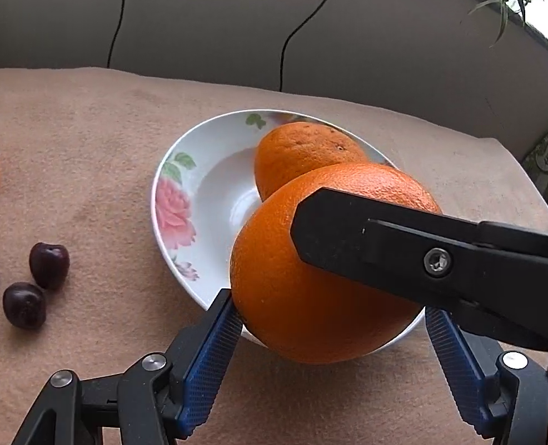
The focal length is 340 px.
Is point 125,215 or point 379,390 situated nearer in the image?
point 379,390

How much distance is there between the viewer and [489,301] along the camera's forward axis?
4.7 cm

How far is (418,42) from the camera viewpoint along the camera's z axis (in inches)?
16.88

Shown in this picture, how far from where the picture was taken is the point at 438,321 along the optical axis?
0.305 ft

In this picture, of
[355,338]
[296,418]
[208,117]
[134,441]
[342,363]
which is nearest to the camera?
[134,441]

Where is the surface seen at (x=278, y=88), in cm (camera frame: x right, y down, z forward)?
(0.2, -19.1, 46.2)

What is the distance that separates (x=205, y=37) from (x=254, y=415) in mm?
410

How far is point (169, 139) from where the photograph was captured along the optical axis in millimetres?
242

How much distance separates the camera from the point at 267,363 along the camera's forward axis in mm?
162

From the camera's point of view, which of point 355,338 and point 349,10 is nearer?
point 355,338

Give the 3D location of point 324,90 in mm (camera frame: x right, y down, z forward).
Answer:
(71, -196, 479)

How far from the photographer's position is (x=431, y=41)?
1.406 feet

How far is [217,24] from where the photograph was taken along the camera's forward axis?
0.37m

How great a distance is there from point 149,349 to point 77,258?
66mm

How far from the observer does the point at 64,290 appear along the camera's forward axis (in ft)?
0.51

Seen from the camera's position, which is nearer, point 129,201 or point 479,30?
point 129,201

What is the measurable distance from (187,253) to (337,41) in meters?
0.39

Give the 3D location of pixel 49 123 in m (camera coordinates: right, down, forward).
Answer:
(-0.178, -0.072, 0.216)

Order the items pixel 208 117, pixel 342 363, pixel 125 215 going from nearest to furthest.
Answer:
1. pixel 342 363
2. pixel 125 215
3. pixel 208 117

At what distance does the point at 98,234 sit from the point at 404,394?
0.640ft

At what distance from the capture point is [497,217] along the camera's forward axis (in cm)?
30.2
